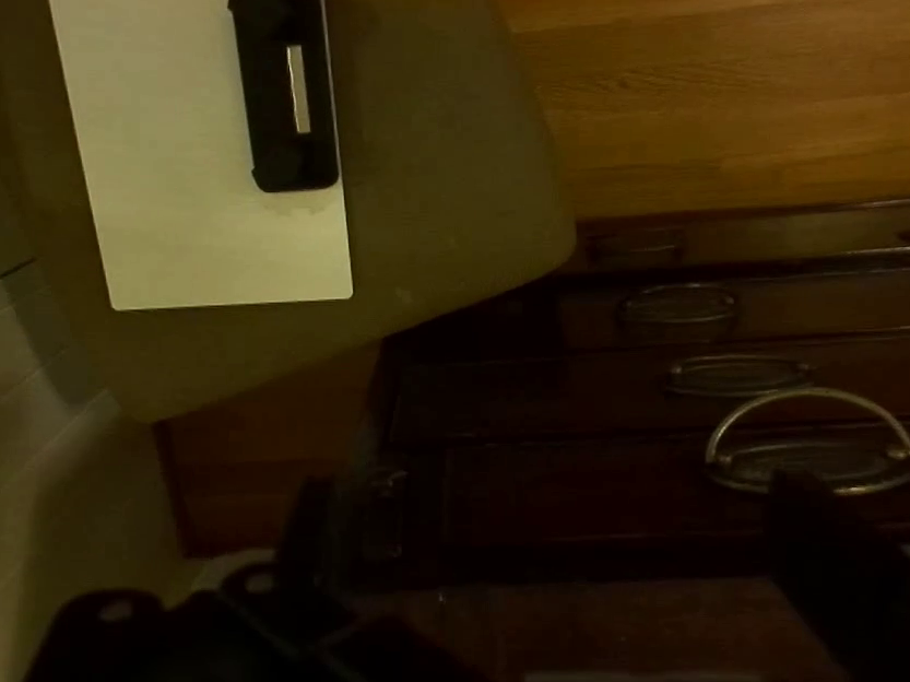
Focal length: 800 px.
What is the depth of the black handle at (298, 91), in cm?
56.7
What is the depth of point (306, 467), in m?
1.252
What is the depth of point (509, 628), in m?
0.345
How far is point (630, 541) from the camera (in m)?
0.373
